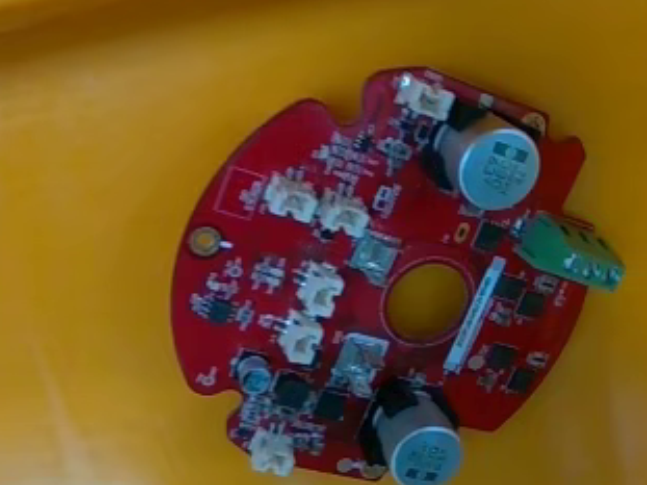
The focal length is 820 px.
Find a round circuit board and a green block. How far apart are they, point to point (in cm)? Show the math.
Round circuit board: pixel (294, 273), depth ≈ 16.4 cm
Green block: pixel (550, 244), depth ≈ 16.5 cm
Gap across the image ≈ 5.2 cm
Depth gap = 16.5 - 16.4 = 0.1 cm
Total distance = √(gap across the image² + depth gap²) = √(5.2² + 0.1²) = 5.2 cm
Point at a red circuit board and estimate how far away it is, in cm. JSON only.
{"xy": [259, 267], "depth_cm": 16.2}
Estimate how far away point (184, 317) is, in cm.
16.4
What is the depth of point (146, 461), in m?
0.188
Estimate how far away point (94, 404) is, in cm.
18.3
